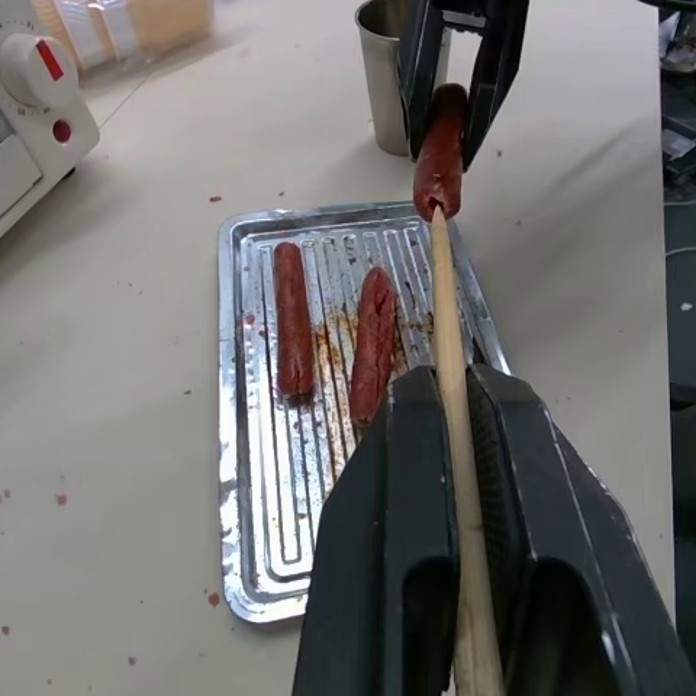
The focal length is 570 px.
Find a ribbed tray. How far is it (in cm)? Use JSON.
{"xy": [286, 453], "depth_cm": 26.0}
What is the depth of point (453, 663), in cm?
6.5
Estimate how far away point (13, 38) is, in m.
0.296
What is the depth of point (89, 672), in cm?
21.5
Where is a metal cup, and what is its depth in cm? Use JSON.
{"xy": [383, 57], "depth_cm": 33.4}
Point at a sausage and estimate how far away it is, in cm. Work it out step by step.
Location: (437, 177)
Endpoints: (421, 151), (460, 154)
Size in pixels = sqrt((460 - 421)^2 + (154 - 151)^2) = 39 px
Real size ≈ 1.3 cm
Depth = focal length * real size / size in pixels = 570 * 1.3 / 39 = 19.0 cm
